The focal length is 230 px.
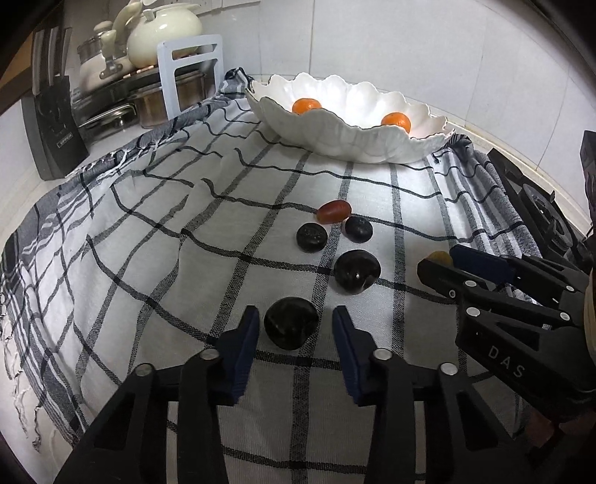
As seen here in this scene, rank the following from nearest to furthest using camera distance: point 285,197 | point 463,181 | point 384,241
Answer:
point 384,241 → point 285,197 → point 463,181

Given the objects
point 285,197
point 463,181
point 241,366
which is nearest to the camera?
point 241,366

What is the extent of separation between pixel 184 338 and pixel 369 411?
0.373 feet

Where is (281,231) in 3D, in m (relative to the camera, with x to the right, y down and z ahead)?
(-0.011, -0.016, 0.174)

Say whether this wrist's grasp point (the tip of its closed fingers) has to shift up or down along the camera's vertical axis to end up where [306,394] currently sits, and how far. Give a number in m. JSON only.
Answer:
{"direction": "down", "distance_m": 0.040}

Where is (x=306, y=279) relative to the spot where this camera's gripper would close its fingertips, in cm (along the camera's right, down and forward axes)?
(0.8, -1.8, 1.9)

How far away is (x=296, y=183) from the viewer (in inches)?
8.40

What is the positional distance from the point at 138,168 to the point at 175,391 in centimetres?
26.2

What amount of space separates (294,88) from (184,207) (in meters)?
0.29

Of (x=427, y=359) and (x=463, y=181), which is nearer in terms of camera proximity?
(x=427, y=359)

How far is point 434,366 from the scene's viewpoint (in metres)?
0.11

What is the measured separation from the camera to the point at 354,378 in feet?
0.23

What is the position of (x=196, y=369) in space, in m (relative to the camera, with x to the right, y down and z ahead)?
(-0.033, 0.040, 0.065)

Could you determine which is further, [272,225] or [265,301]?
[272,225]

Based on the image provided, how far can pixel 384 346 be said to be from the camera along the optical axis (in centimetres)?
12.2

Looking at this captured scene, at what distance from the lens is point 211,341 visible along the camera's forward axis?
12.0 centimetres

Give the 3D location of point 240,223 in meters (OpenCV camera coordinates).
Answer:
(-0.043, -0.023, 0.177)

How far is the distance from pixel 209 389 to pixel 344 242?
0.14 metres

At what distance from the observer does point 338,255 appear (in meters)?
0.16

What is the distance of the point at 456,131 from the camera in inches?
13.18

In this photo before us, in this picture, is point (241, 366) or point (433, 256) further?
point (433, 256)

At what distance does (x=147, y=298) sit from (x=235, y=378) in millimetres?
103

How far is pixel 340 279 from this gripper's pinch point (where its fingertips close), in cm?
3.3

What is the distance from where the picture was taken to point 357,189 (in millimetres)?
214

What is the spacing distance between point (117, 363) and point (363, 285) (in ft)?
0.54

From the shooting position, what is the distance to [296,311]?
11.3 centimetres

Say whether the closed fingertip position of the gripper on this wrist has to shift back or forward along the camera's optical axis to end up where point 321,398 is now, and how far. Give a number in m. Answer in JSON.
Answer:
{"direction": "back", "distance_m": 0.027}
